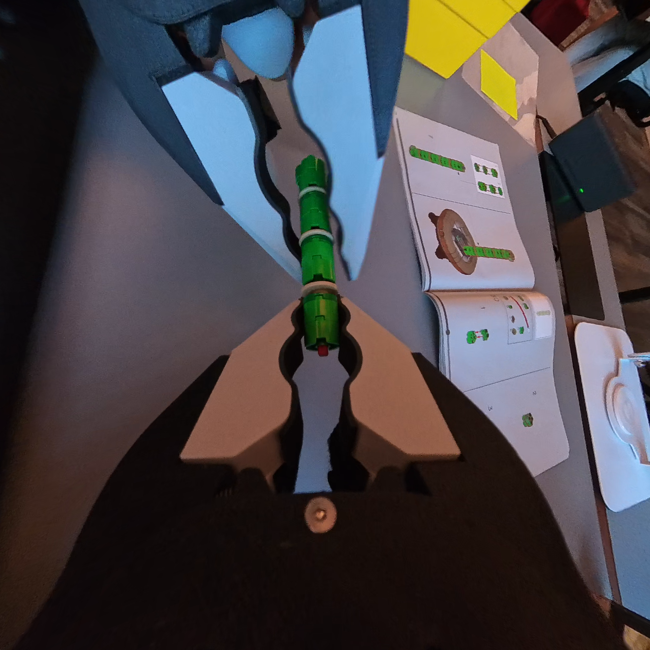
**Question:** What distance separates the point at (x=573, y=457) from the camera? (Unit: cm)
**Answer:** 30.8

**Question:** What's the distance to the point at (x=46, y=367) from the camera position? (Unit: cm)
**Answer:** 13.1

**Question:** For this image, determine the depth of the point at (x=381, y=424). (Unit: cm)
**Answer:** 7.1

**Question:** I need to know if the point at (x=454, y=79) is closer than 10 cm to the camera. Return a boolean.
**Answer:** false

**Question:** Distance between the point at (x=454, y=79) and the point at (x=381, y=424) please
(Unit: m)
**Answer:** 0.447

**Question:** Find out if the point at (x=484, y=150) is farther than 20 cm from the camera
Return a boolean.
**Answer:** true

